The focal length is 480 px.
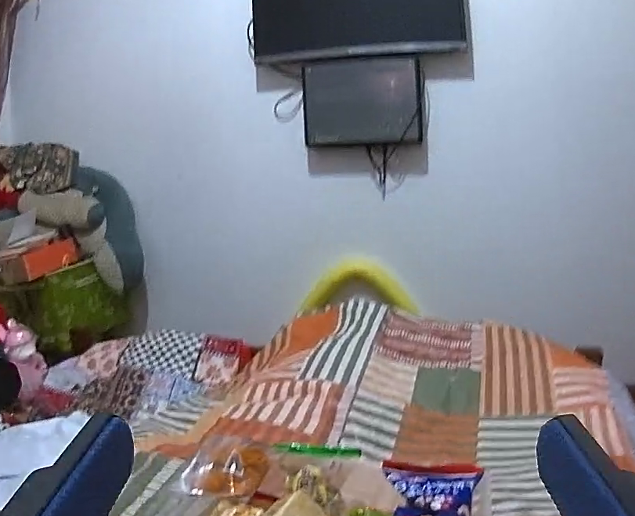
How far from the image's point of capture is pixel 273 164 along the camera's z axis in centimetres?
172.6

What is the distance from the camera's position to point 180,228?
1872mm

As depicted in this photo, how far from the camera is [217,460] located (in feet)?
1.248

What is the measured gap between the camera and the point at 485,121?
1.506 metres

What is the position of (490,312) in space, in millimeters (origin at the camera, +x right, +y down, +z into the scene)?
(617, 192, 1648)

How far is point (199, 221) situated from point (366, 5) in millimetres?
1009

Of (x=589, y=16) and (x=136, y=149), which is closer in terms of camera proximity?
(x=589, y=16)

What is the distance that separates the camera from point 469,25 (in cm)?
144.5

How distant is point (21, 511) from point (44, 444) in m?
0.903

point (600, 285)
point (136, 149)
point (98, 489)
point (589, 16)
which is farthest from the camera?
point (136, 149)

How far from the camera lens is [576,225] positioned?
4.913 feet

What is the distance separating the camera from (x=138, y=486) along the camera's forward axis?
0.471 metres

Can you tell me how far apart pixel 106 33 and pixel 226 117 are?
72.7cm

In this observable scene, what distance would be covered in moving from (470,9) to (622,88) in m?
0.588

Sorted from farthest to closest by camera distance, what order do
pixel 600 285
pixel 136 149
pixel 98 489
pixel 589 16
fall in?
pixel 136 149 → pixel 600 285 → pixel 589 16 → pixel 98 489

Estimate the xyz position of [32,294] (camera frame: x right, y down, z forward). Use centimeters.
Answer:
(-104.0, 11.7, 154.5)

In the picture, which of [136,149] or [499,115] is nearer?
[499,115]

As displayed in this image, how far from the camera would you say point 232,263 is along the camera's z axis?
1.846 m

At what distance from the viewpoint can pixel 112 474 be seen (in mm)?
92

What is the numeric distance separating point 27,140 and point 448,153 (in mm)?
1900

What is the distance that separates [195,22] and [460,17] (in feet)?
3.235

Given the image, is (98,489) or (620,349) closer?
(98,489)

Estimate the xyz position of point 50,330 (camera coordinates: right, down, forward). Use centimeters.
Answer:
(-97.4, 24.9, 156.0)
